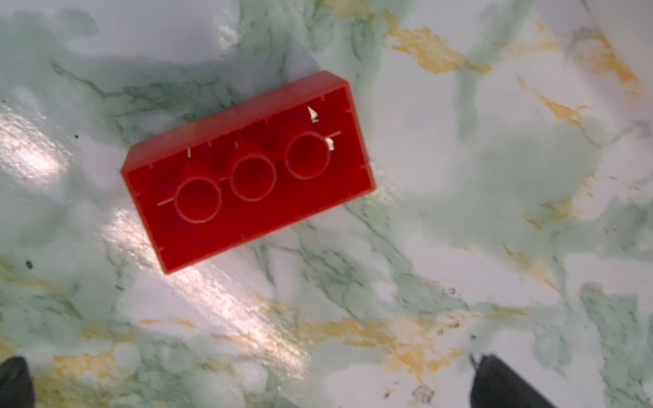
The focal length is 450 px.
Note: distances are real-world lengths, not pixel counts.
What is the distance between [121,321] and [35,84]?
8.0cm

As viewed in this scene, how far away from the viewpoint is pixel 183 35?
0.125m

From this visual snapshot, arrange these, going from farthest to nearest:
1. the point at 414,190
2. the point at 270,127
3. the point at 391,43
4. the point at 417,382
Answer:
the point at 417,382, the point at 414,190, the point at 391,43, the point at 270,127

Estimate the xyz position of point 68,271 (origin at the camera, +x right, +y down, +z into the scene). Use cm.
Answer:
(-8.5, 2.1, 14.1)

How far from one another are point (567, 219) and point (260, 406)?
13.3cm

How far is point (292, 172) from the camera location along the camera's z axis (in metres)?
0.129

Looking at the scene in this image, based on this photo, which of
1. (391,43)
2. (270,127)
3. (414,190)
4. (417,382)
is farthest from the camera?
(417,382)

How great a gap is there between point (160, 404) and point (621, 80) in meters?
0.198

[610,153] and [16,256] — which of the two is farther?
[610,153]

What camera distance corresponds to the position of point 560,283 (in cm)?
20.2

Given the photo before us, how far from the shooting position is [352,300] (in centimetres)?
17.8

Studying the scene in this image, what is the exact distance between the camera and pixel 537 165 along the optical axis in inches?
7.02

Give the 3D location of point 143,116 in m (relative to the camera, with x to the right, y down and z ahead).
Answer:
(-0.056, -0.025, 0.130)

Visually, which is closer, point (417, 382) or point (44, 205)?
point (44, 205)

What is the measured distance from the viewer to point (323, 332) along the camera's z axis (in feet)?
0.589

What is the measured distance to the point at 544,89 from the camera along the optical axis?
0.167 m

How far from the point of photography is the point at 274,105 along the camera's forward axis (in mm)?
122

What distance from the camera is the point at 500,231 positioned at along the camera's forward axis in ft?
0.606

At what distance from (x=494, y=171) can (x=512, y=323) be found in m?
0.062

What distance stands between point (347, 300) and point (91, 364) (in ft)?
0.306

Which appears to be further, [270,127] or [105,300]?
[105,300]

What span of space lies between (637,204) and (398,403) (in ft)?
0.383

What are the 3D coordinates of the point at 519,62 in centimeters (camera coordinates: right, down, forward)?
(6.4, -4.6, 16.0)
